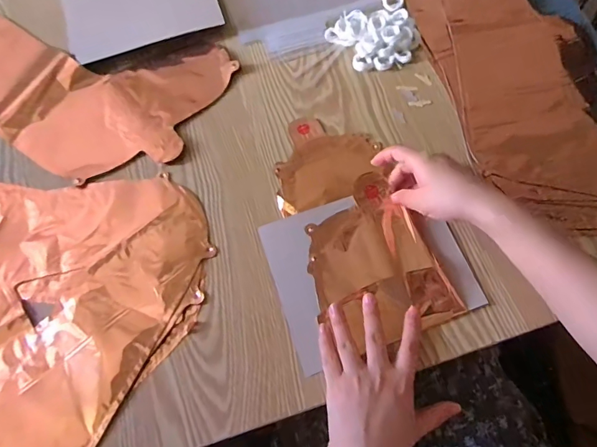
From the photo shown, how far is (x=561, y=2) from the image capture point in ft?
1.843

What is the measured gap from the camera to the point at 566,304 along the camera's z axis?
344 millimetres

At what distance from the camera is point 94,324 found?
46.3cm

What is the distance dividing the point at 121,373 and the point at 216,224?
0.174 meters

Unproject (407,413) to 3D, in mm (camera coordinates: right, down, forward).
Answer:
(98, 170, 368)

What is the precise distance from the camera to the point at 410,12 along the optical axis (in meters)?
0.576

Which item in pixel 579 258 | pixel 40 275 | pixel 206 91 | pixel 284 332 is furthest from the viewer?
pixel 206 91

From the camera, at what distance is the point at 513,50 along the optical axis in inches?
20.74

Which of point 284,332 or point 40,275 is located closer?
point 284,332

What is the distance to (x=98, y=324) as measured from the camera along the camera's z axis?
1.515 ft

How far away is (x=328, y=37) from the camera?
570mm

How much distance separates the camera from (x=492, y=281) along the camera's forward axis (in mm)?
419

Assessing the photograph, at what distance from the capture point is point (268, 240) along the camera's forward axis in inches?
18.18

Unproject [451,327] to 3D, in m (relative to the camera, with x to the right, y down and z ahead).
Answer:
(0.153, 0.104, 0.407)

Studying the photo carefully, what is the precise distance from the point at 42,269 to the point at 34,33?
35.7 centimetres

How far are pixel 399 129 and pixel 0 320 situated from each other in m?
0.480

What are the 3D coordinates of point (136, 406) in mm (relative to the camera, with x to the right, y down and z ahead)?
(-152, 176, 429)

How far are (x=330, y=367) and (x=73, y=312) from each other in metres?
0.276

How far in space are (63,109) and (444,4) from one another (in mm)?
521

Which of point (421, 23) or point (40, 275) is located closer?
point (40, 275)

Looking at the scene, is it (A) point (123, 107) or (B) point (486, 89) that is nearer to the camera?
(B) point (486, 89)

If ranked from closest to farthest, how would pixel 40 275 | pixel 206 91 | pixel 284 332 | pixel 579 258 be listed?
pixel 579 258 < pixel 284 332 < pixel 40 275 < pixel 206 91

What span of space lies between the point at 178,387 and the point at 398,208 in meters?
0.284
